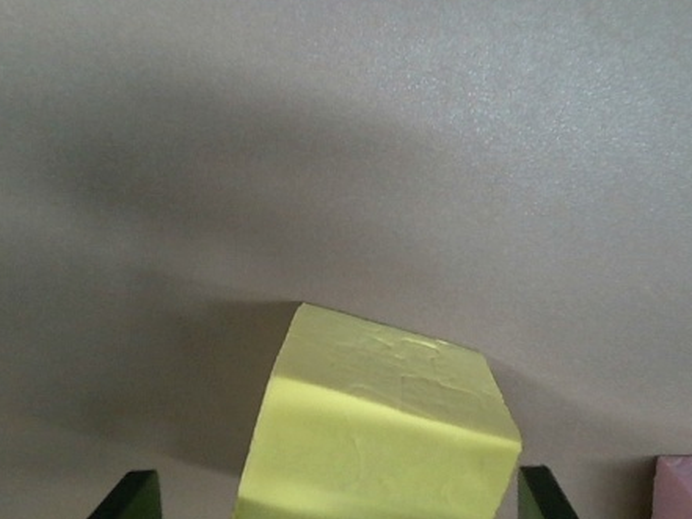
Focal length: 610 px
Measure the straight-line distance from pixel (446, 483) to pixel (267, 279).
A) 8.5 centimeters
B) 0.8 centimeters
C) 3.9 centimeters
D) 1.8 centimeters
A
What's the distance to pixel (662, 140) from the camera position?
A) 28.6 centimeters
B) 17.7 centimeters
B
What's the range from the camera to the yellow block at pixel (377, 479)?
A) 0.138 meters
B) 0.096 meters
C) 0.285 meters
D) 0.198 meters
A
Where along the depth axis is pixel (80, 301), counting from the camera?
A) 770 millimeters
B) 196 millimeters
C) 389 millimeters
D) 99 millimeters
B
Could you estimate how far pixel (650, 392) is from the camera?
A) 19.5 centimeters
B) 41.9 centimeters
A
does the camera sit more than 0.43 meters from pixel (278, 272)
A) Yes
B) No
B
